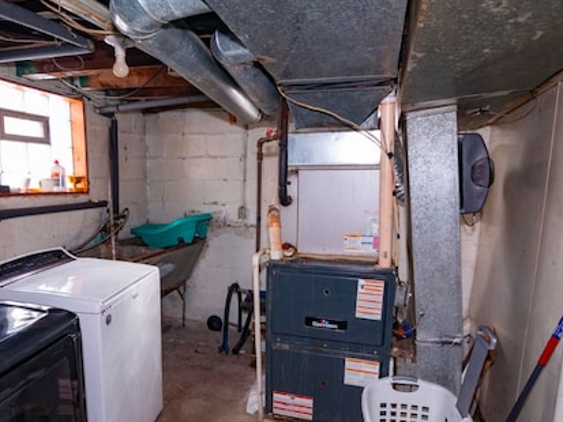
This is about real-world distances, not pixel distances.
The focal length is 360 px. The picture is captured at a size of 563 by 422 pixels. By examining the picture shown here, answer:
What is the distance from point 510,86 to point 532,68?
0.23m

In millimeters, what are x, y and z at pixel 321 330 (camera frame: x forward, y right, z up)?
(1990, 216, -668)

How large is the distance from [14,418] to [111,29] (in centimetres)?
157

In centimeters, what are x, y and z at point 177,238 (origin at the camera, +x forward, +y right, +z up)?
(319, -93, -26)

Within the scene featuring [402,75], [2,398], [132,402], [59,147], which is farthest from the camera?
[59,147]

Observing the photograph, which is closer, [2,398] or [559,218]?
[2,398]

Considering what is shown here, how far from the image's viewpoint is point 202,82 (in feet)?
6.16

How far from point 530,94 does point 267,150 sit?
6.52 feet

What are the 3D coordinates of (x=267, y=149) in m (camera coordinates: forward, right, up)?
(3.37, -0.13, 0.56)

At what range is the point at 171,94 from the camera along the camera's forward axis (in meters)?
3.08

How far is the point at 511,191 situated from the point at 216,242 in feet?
8.14

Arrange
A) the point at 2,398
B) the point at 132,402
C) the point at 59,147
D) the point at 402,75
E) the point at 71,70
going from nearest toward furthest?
1. the point at 2,398
2. the point at 402,75
3. the point at 132,402
4. the point at 71,70
5. the point at 59,147

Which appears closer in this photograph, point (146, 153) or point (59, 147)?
point (59, 147)

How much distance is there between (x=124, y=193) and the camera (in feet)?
11.1

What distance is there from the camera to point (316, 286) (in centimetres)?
197

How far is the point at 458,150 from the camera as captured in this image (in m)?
2.02

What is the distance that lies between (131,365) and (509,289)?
6.96ft

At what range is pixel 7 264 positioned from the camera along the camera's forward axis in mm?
1798

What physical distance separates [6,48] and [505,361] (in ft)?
10.7

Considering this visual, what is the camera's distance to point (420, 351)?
197 centimetres

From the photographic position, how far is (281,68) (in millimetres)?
1499

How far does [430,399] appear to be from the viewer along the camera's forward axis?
181 cm

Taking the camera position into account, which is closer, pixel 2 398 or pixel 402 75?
pixel 2 398
